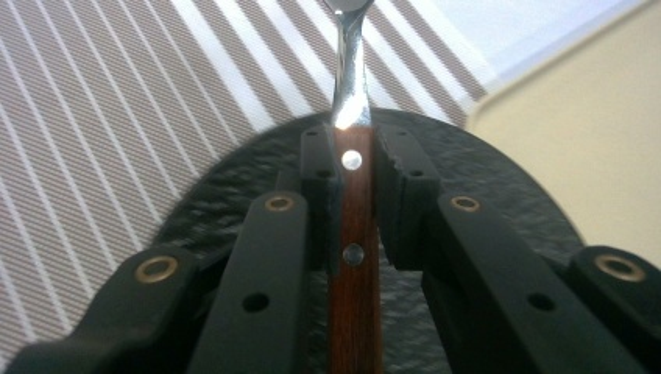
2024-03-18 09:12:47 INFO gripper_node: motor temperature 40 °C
nearer the camera? the round black slate-textured plate @ column 484, row 179 or point column 443, row 232
Answer: point column 443, row 232
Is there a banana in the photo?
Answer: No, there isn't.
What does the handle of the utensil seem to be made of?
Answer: The handle seems to be made of reddish-brown wood.
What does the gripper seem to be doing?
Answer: It seems to be gripping or picking up a utensil by its handle.
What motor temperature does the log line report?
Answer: The log line reports a motor temperature of 40 °C.
